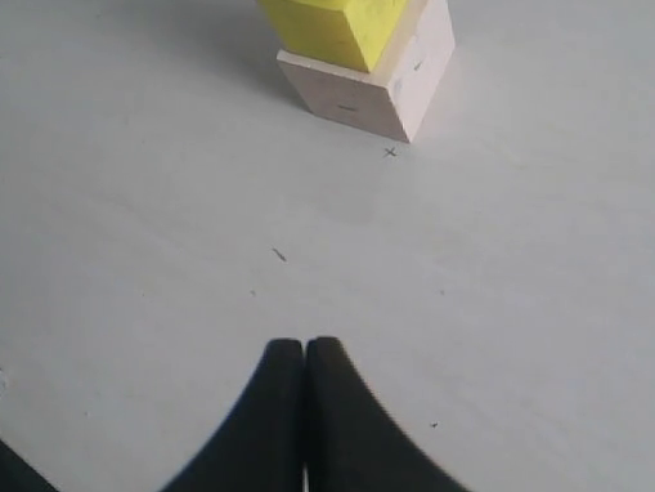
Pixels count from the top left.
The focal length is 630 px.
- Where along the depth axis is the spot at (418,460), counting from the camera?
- ~79 millimeters
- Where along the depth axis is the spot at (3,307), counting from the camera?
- ~519 millimeters
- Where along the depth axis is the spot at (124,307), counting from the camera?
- ~481 millimeters
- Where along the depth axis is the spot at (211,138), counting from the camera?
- ~499 millimeters
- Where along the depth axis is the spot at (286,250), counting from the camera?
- ~451 millimeters
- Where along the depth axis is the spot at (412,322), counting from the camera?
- ~408 millimeters
